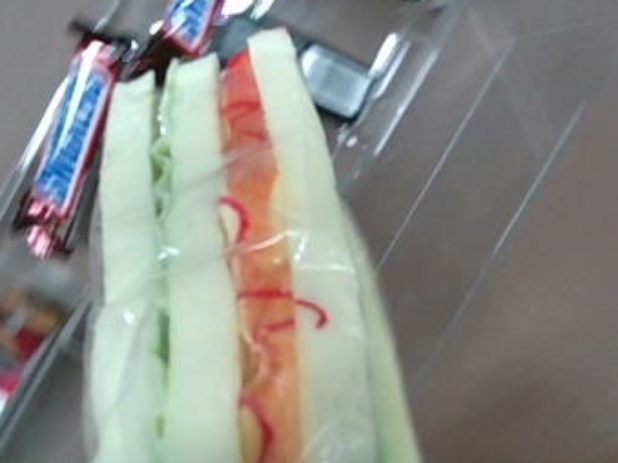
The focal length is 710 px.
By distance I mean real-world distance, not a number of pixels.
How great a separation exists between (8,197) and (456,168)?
0.969 feet

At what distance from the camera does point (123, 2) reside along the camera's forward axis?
43.6 centimetres

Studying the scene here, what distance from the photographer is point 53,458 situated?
48.0 cm

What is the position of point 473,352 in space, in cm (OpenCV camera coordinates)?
(11.3, 8.3, 49.3)

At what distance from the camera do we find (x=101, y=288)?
157 mm

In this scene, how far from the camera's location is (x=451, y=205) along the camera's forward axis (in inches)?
18.67

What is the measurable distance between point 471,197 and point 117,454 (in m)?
0.378

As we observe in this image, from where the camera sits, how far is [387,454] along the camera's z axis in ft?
0.459

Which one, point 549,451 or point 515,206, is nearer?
point 515,206

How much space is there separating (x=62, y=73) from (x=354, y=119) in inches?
8.73

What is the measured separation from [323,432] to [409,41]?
0.365 meters

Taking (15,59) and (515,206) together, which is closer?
(15,59)

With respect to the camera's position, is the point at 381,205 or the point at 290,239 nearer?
the point at 290,239

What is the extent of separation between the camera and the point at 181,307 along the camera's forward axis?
0.149m

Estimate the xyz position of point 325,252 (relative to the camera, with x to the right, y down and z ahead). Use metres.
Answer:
(0.004, 0.004, 0.155)

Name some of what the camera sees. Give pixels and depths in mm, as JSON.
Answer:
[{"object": "sandwich", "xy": [232, 285], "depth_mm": 152}]

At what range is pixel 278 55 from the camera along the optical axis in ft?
0.651

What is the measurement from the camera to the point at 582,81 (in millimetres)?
465
